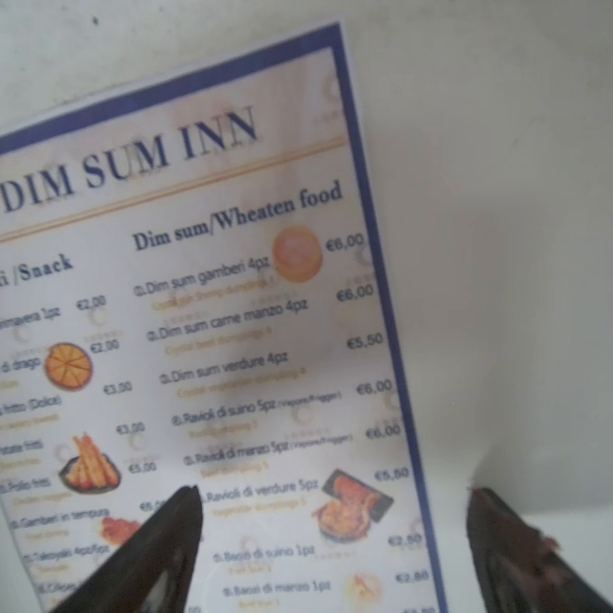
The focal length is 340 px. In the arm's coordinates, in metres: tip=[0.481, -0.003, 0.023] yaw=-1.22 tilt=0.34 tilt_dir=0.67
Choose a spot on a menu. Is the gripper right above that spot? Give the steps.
Menu: at (144, 248)
Where the gripper would land: (342, 497)
Error right in the image ≈ -0.053 m
Error up in the image ≈ 0.065 m
Image right, in the arm's axes = (cos(yaw), sin(yaw)) = (cos(-1.22), sin(-1.22)) = (0.344, -0.939)
Image up, in the arm's axes = (-sin(yaw), cos(yaw)) = (0.939, 0.344)
Move = error right × image right + error up × image up = -0.053 × (0.344, -0.939) + 0.065 × (0.939, 0.344) = (0.043, 0.072) m
New position = tip + move = (0.481, -0.003) + (0.043, 0.072) = (0.524, 0.069) m
Length of the move = √(0.043² + 0.072²) = 0.084 m
Lined up (within 0.02 m)? 0.084 ≥ 0.02, so no
